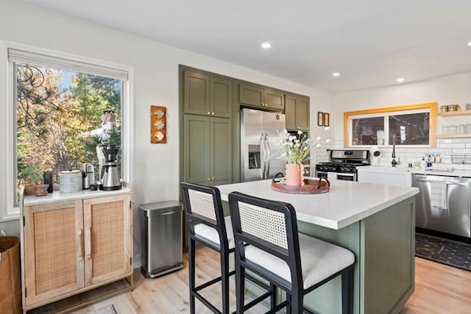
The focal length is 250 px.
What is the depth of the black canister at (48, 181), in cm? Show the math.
Edges: (48, 170), (48, 193)
Actual span ~ 18.6 cm
Apparent span = 193 - 170 = 23 px
Distance = focal length * actual span / apparent span = 250 * 18.6 / 23 = 202.2 cm
